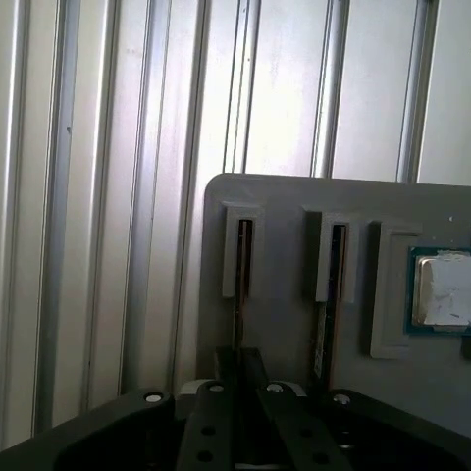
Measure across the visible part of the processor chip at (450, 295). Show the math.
Physical span ≈ 3.5 cm
Edges: (450, 333), (452, 249)
Apparent span = √((452 - 450)² + (333 - 249)²) = 84 px
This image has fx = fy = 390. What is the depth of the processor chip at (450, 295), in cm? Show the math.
Depth = focal length · physical span / apparent span = 390 · 3.5 / 84 = 16.2 cm
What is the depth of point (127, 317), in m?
0.177
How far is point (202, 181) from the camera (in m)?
0.173
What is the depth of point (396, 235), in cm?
16.1
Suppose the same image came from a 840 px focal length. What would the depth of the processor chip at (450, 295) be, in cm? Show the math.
Depth = focal length · physical span / apparent span = 840 · 3.5 / 84 = 35.0 cm
